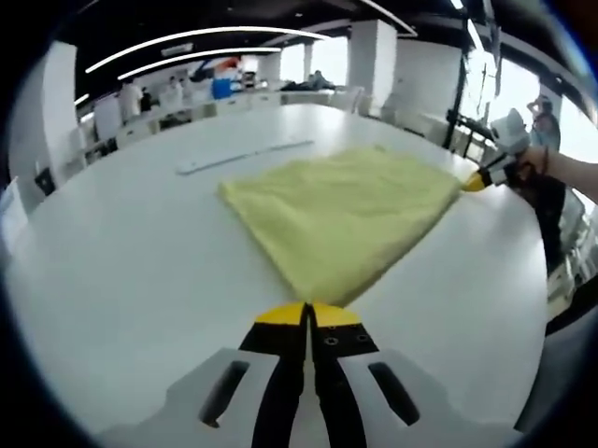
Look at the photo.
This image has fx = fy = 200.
The distance from the camera to point (x=393, y=179) exceeds that to point (x=383, y=303) by 0.15 metres.
The distance from the camera to point (x=471, y=197) exceeds that to point (x=252, y=294) by 0.14 metres.
The distance from the camera to point (x=249, y=68) exceeds that to point (x=445, y=144) by 3.78 metres.
The estimated depth of point (x=218, y=285) from the camera is 0.14 metres.
The distance of point (x=471, y=197) from point (x=383, y=303) is about 0.31 metres.
The actual distance between point (x=393, y=179) and point (x=252, y=294) is close to 0.26 metres.
